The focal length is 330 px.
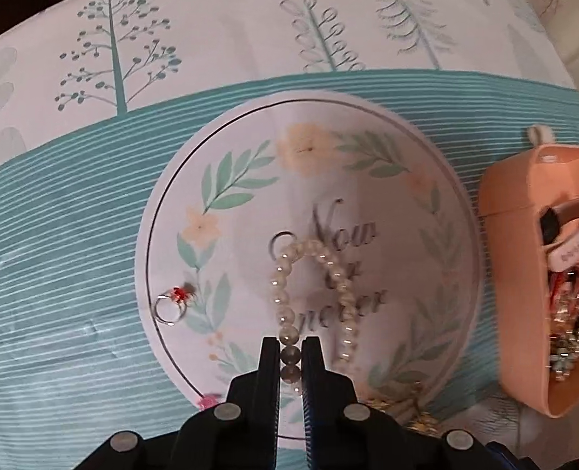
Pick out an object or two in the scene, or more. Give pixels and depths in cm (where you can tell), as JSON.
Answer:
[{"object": "pearl bracelet", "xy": [313, 295]}, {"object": "red stone", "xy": [173, 304], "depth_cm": 16.0}]

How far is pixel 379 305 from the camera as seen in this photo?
0.577 ft

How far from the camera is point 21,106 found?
0.512ft

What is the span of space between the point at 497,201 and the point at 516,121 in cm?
9.4

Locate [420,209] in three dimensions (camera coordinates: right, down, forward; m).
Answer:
(0.077, -0.016, 0.185)

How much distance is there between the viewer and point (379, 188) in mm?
183

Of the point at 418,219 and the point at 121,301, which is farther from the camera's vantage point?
the point at 418,219

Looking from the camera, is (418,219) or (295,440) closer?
(295,440)

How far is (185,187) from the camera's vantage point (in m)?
0.168

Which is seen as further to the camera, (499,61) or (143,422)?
(499,61)

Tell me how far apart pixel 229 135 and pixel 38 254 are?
0.130 meters

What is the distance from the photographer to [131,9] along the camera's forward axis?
0.173 metres

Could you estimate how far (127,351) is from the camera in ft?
0.506

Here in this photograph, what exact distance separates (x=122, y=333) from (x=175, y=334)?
3.0 cm

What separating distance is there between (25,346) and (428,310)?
0.244m

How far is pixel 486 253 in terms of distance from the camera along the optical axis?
0.190 metres

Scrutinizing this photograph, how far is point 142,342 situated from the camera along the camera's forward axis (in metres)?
0.156

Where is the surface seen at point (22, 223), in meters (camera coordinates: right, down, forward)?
(-0.158, -0.011, 0.151)
